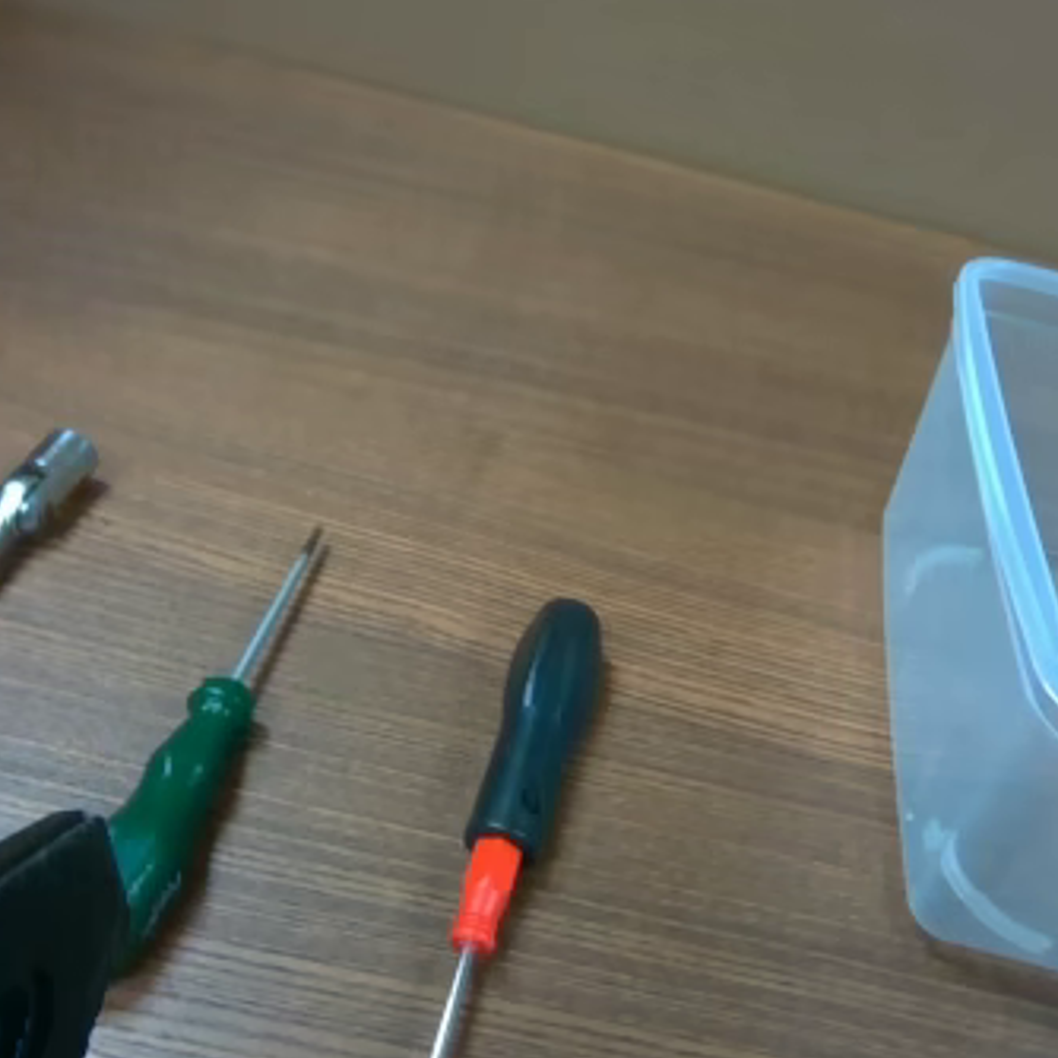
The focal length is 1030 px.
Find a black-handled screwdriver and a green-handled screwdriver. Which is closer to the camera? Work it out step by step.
Black-handled screwdriver: at (559, 657), depth ≈ 26.9 cm
Green-handled screwdriver: at (163, 815), depth ≈ 22.1 cm
Compare the depths: 22.1 < 26.9
Closer: green-handled screwdriver
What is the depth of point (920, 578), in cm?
29.7
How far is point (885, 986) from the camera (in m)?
0.23
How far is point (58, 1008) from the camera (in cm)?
8.5
